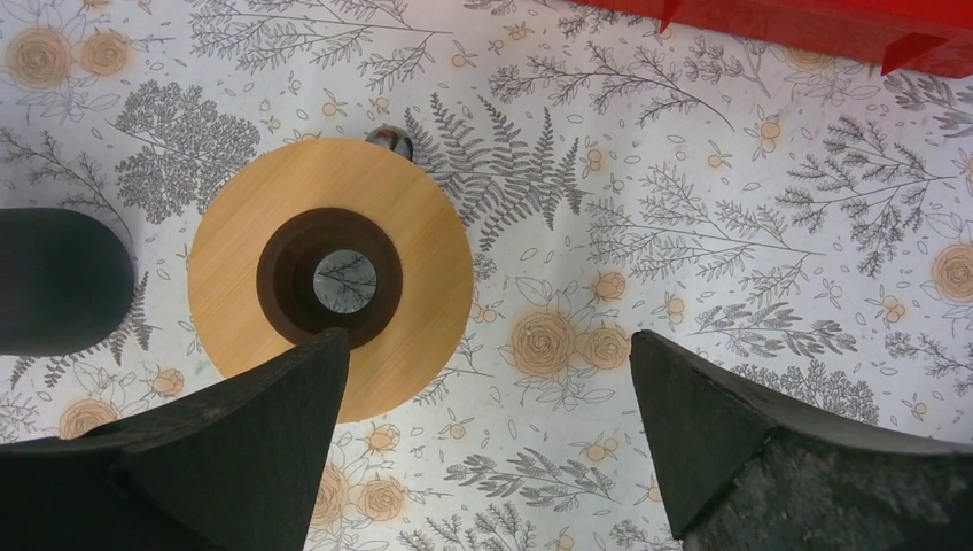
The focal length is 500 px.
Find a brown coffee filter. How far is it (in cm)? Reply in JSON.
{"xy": [329, 195], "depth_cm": 20.7}
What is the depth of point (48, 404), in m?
0.309
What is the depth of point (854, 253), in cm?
32.0
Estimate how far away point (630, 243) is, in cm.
31.7
